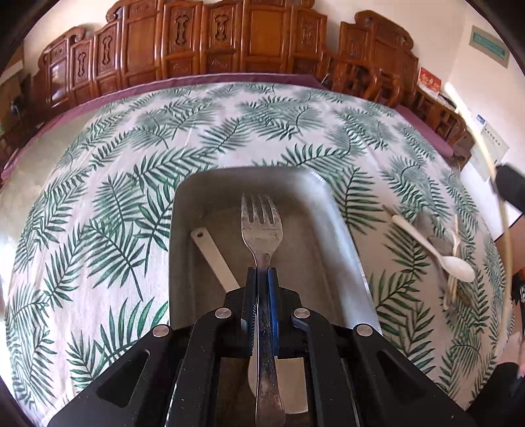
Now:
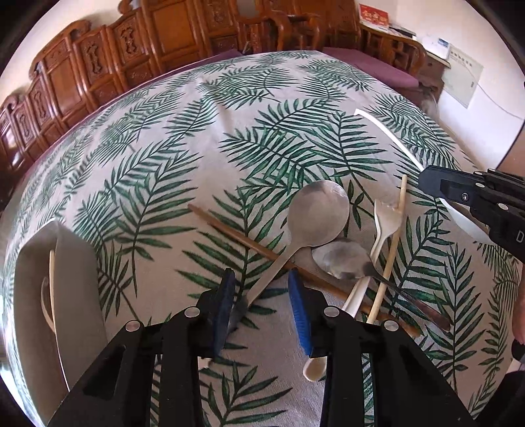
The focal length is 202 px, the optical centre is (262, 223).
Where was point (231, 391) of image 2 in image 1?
[415, 318]
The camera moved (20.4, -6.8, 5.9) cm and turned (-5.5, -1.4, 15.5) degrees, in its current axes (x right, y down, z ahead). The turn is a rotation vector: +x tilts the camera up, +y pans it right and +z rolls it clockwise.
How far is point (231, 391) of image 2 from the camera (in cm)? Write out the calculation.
Same point in image 1: (415, 318)
Lens distortion: too large to triangulate
Depth by eye ≈ 9.4 cm
